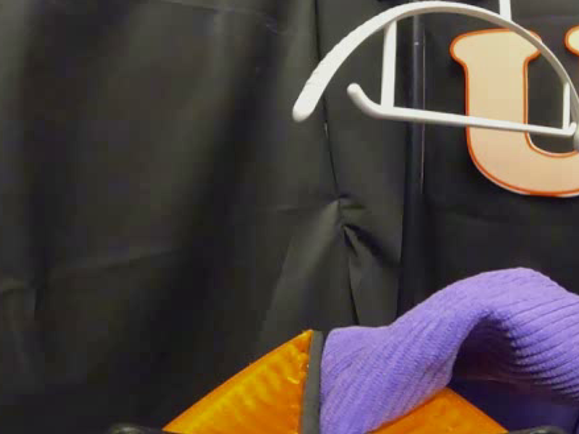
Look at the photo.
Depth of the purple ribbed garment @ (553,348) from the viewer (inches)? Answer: Maybe 3.6in.
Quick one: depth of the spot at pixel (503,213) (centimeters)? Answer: 64.1cm from the camera.
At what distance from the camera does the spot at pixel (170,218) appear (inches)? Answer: Roughly 22.1in.
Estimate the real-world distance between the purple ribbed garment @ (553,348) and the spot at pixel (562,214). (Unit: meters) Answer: I'd say 0.601m.
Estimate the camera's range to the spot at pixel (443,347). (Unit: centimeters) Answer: Somewhere near 9.9cm.
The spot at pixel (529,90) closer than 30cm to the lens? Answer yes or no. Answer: no
